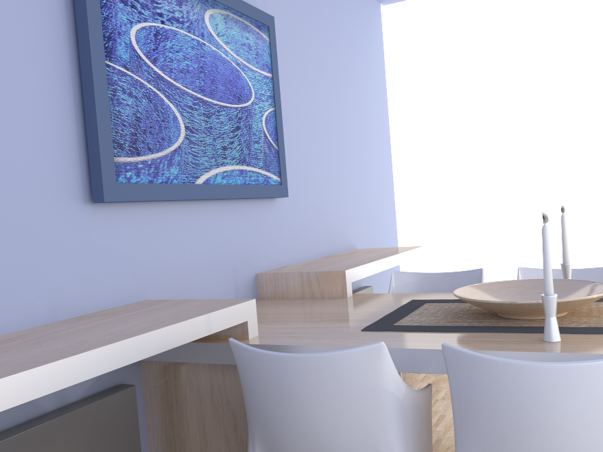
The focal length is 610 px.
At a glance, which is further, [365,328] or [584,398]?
[365,328]

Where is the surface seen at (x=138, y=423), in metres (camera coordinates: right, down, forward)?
(-0.54, 0.65, 2.02)

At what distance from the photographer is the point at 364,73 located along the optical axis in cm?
438

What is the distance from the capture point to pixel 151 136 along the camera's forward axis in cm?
218

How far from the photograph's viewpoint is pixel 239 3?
2.77 meters

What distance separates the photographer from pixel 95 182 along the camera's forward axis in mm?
1973

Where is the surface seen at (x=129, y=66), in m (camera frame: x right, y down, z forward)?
(-0.59, -0.55, 2.11)

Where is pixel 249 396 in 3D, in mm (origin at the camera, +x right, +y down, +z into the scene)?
(-138, 450, 1605)

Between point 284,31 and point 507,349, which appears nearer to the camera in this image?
point 507,349

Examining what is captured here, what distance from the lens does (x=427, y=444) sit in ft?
5.46

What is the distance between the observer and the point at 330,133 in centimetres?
377

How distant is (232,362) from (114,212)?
0.66m

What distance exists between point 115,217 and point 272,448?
97 centimetres

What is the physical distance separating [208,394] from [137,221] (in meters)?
0.66

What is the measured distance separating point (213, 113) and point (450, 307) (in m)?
1.23

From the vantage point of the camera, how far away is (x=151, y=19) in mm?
2224

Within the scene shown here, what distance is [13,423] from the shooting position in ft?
5.58

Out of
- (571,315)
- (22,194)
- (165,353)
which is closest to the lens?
(22,194)

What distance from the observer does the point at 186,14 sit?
2.42m

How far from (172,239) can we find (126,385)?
59 centimetres

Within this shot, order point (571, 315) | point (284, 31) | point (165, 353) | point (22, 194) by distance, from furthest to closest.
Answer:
point (284, 31), point (165, 353), point (571, 315), point (22, 194)

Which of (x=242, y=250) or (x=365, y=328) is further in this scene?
(x=242, y=250)

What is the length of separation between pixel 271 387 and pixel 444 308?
903mm
